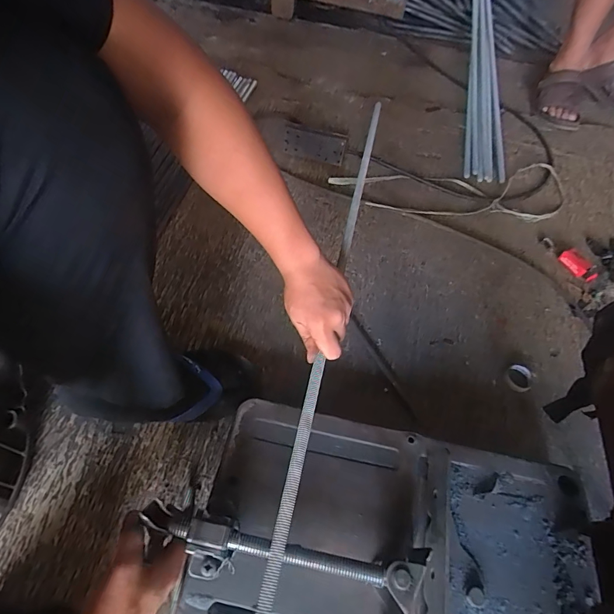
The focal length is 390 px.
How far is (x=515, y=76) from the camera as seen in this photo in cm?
114.4

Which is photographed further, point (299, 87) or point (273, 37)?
point (273, 37)

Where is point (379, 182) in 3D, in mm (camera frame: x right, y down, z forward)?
(154, -263, 832)

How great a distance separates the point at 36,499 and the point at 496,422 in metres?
0.632

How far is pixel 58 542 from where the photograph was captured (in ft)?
1.524

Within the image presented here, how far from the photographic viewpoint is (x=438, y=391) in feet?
2.001

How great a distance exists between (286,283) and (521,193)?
65.8cm

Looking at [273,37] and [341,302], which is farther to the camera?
[273,37]

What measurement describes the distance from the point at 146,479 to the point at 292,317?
0.944ft

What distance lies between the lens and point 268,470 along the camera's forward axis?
465 mm

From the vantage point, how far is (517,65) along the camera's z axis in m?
1.129

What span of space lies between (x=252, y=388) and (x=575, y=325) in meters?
0.567

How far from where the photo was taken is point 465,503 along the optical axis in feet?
1.500

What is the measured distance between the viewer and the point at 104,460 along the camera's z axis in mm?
519

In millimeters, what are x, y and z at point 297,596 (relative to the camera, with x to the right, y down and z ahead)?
(-10, 295, 400)

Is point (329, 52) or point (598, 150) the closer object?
point (598, 150)

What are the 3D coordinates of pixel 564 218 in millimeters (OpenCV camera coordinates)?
(530, -182, 811)

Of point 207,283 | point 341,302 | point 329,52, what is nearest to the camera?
point 341,302

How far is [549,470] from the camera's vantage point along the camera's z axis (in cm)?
48.7

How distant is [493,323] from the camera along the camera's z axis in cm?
67.3

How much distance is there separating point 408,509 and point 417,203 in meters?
0.578

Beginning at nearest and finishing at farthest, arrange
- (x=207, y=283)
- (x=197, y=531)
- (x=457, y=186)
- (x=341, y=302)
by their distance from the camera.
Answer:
(x=197, y=531)
(x=341, y=302)
(x=207, y=283)
(x=457, y=186)

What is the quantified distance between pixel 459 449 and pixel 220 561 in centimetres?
30.5
